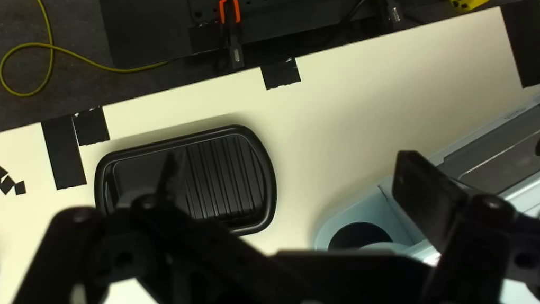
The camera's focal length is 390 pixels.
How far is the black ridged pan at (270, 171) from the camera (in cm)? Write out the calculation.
Real size ~ 26.0 cm
Opposite edges: (101, 158), (275, 186)
Size in the image = sqrt((275 - 101)**2 + (186 - 158)**2) = 176 px
Depth = focal length * real size / size in the image = 390 * 26.0 / 176 = 57.6 cm
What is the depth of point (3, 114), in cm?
149.4
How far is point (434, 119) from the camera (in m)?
0.536
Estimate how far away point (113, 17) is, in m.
0.718
